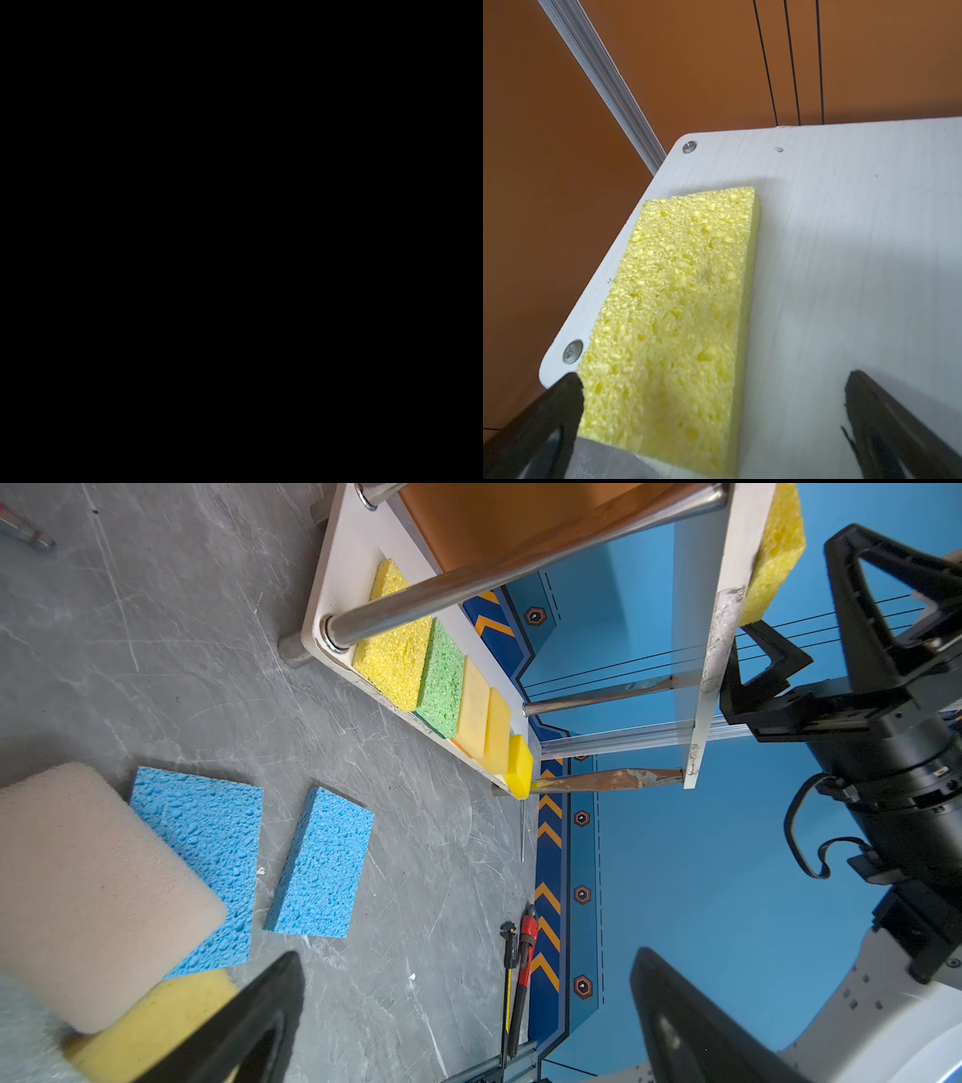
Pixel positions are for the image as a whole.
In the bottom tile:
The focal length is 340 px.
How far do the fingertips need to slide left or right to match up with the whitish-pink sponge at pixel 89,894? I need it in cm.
Left by 18.7 centimetres

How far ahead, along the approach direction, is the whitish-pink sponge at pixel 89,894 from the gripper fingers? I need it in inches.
2.6 inches

